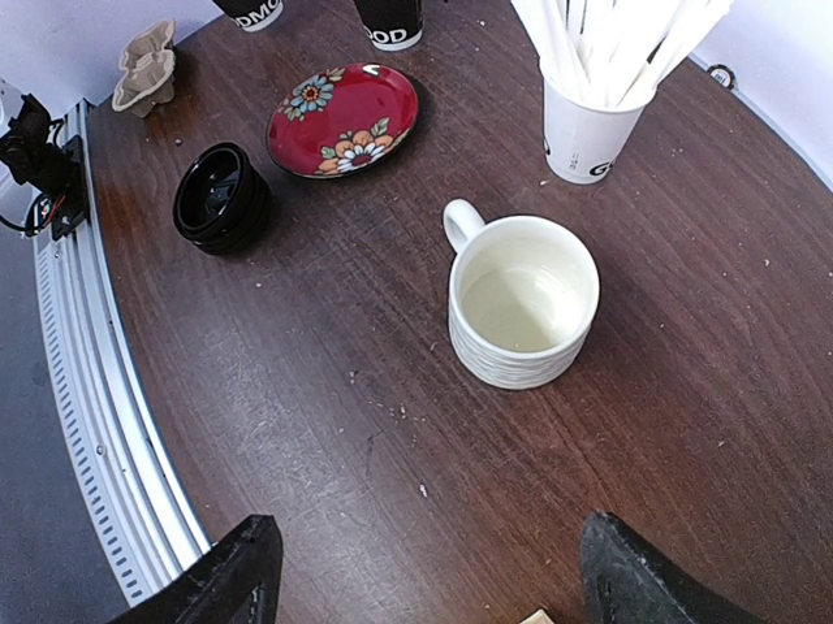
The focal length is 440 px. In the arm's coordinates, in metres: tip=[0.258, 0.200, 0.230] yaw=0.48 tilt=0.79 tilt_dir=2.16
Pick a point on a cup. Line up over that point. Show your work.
Cup: pixel (525, 278)
Spot straight below the gripper: (464, 495)
Error right in the picture ~ 0.050 m
Error up in the picture ~ 0.148 m
Picture right, in the arm's axes = (cos(yaw), sin(yaw)) = (cos(0.48), sin(0.48)) = (0.887, 0.462)
Picture up, in the arm's axes = (-sin(yaw), cos(yaw)) = (-0.462, 0.887)
Move = error right * picture right + error up * picture up = 0.050 * (0.887, 0.462) + 0.148 * (-0.462, 0.887) = (-0.024, 0.154) m
Goal = tip + move = (0.258, 0.200) + (-0.024, 0.154) = (0.234, 0.354) m
Distance to move = sqrt((-0.024)**2 + 0.154**2) = 0.156 m
Lined up before the move (within 0.02 m)? 0.156 >= 0.02, so no
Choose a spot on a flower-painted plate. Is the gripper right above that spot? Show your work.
Flower-painted plate: pixel (348, 116)
Spot straight below the gripper: (464, 495)
Error right in the picture ~ -0.100 m
Error up in the picture ~ 0.353 m
Picture right, in the arm's axes = (cos(yaw), sin(yaw)) = (cos(0.48), sin(0.48)) = (0.887, 0.462)
Picture up, in the arm's axes = (-sin(yaw), cos(yaw)) = (-0.462, 0.887)
Move = error right * picture right + error up * picture up = -0.100 * (0.887, 0.462) + 0.353 * (-0.462, 0.887) = (-0.252, 0.267) m
Goal = tip + move = (0.258, 0.200) + (-0.252, 0.267) = (0.006, 0.467) m
Distance to move = sqrt((-0.252)**2 + 0.267**2) = 0.367 m
Lined up (within 0.02 m)? 0.367 >= 0.02, so no
